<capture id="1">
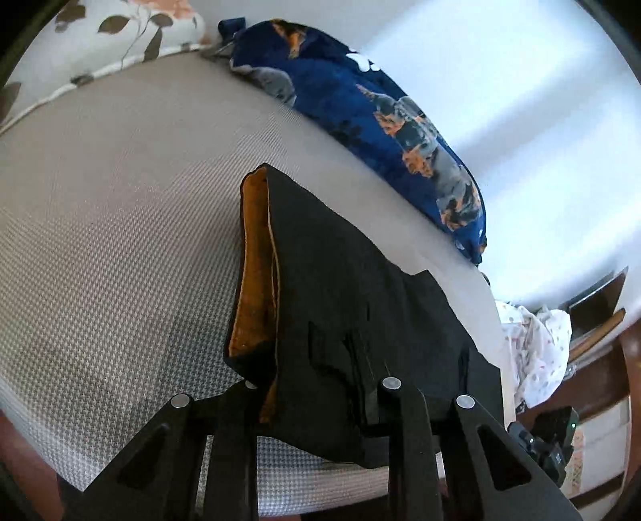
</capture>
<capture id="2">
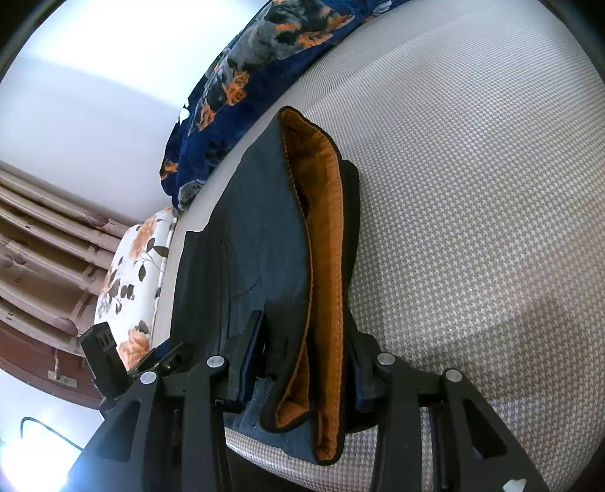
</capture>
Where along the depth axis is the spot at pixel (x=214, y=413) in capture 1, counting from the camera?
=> 6.6 cm
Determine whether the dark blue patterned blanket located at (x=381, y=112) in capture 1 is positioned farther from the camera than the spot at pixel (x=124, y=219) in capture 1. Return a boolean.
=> true
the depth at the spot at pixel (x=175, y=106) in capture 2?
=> 50.0 cm
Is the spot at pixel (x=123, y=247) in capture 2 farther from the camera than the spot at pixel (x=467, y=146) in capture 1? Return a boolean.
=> true
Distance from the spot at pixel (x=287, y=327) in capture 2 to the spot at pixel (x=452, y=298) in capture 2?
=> 7.6 cm
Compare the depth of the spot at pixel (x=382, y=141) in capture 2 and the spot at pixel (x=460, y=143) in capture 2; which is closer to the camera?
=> the spot at pixel (x=460, y=143) in capture 2
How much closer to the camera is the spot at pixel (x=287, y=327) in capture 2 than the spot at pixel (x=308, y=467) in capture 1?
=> 4.3 cm
